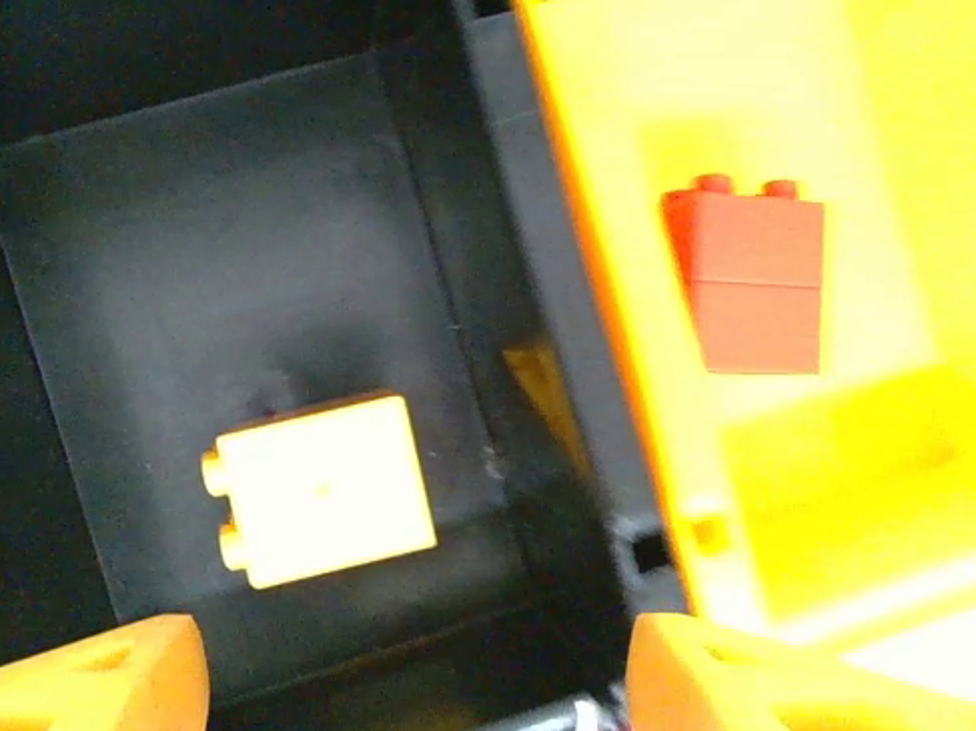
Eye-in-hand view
Between the yellow lego at <317, 489> and the image centre, which has the larger pixel x-coordinate, the centre or the object?
A) the centre
B) the object
A
Which direction, right or left, would the red lego at <746, 279> need to go to end up on the other side of the yellow lego at <317, 489> as seen by the camera?
A) right
B) left
B
